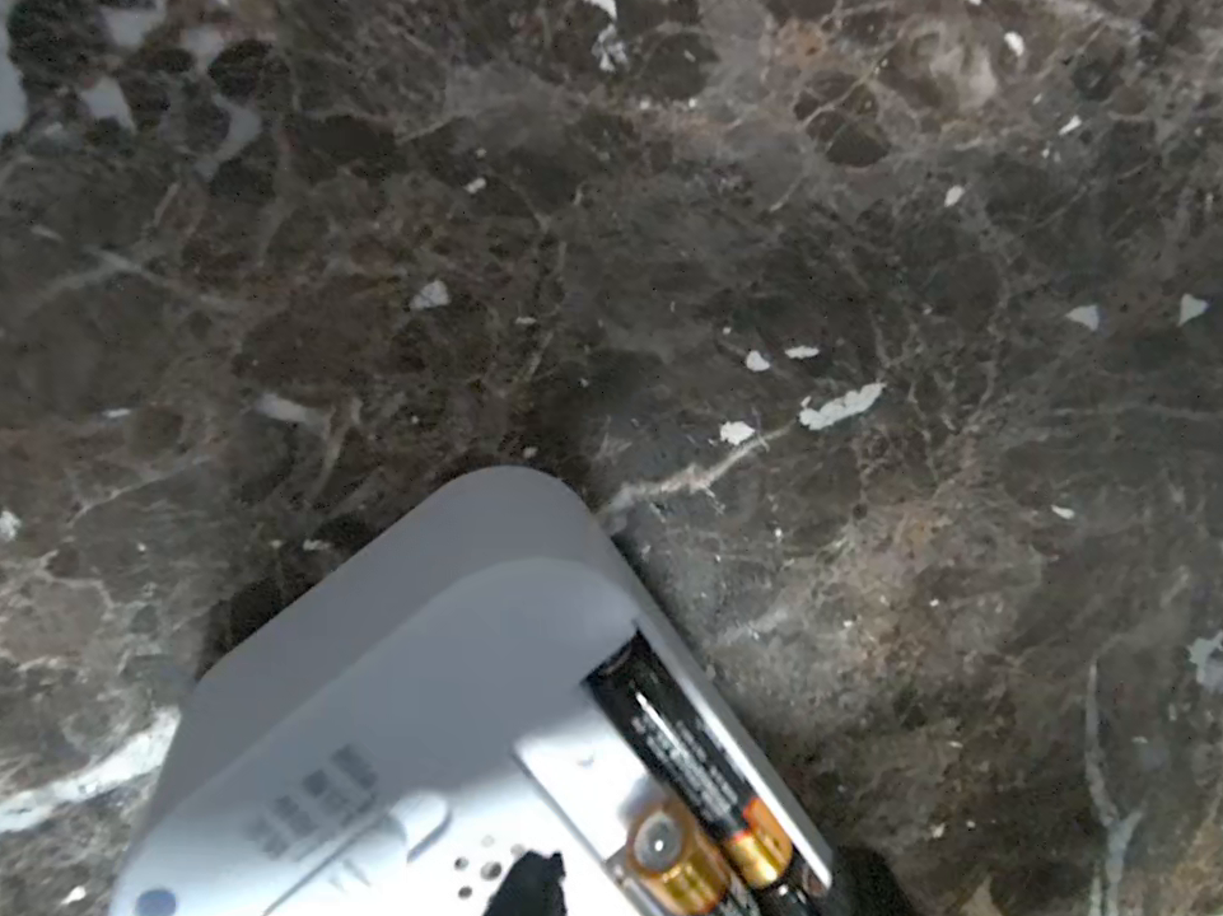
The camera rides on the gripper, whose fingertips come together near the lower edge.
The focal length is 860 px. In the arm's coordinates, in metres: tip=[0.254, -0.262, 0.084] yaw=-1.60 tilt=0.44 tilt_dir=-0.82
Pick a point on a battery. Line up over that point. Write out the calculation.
Battery: pixel (642, 696)
Where the gripper would land: (632, 776)
Offset right in the picture ≈ 0.002 m
Offset up in the picture ≈ 0.010 m
Picture right, in the arm's axes = (cos(yaw), sin(yaw)) = (cos(-1.60), sin(-1.60)) = (-0.029, -1.000)
Picture up, in the arm's axes = (-sin(yaw), cos(yaw)) = (1.000, -0.029)
Move = offset right · picture right + offset up · picture up = 0.002 · (-0.029, -1.000) + 0.010 · (1.000, -0.029) = (0.010, -0.002) m
Target = tip + move = (0.254, -0.262) + (0.010, -0.002) = (0.264, -0.264) m
Distance to move = √(0.010² + (-0.002)²) = 0.010 m
Lined up before moving (within 0.02 m)? 0.010 < 0.02, so yes
